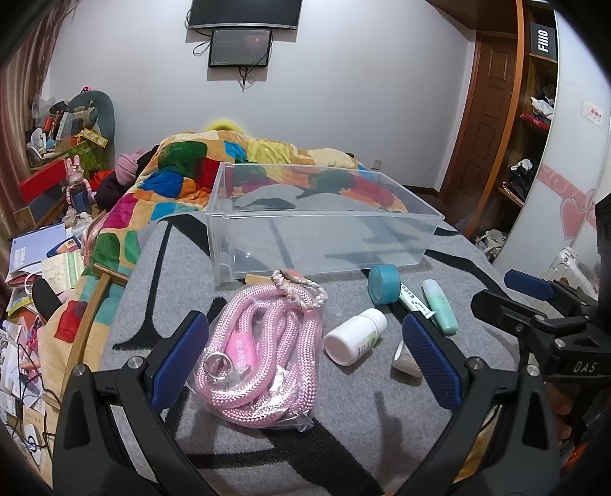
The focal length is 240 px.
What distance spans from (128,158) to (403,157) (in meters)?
2.152

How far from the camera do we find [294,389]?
11.9 cm

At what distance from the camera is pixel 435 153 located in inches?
80.18

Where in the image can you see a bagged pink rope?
(264,351)

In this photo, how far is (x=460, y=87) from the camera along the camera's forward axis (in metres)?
1.572

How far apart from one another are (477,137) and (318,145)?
1538 millimetres

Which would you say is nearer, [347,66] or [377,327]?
[377,327]

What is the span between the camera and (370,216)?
0.701ft

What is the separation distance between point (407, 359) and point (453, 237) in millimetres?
301

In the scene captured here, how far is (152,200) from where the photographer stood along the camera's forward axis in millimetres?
505

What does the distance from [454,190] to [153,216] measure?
97.63 inches

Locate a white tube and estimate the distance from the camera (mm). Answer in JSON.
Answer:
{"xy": [412, 303], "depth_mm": 206}

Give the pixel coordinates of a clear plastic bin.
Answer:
(325, 218)

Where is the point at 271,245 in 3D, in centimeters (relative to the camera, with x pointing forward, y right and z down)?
(20.6, -3.0, -0.1)

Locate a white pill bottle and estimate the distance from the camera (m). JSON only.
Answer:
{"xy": [355, 336], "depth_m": 0.151}

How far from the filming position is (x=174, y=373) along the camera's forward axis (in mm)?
66

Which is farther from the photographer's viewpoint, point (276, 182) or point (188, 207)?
point (188, 207)

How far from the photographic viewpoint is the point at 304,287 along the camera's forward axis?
0.195m

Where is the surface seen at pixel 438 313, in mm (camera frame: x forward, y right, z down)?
(197, 131, 66)

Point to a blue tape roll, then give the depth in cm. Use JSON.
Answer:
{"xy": [383, 284], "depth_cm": 19.7}

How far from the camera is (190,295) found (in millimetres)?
193

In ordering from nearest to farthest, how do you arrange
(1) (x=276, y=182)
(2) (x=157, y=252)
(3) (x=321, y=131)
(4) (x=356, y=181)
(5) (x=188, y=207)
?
(2) (x=157, y=252), (1) (x=276, y=182), (4) (x=356, y=181), (5) (x=188, y=207), (3) (x=321, y=131)

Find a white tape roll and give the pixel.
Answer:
(407, 361)
